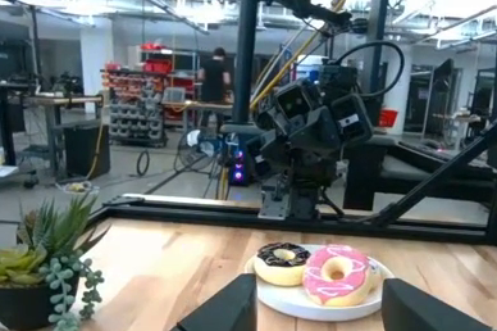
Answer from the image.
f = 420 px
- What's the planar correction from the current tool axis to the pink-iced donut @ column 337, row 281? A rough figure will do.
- Right 5 centimeters, down 19 centimeters.
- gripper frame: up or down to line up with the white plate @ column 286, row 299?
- Down.
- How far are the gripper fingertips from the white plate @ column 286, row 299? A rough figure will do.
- About 38 centimeters.
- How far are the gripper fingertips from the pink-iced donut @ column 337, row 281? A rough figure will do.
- About 41 centimeters.
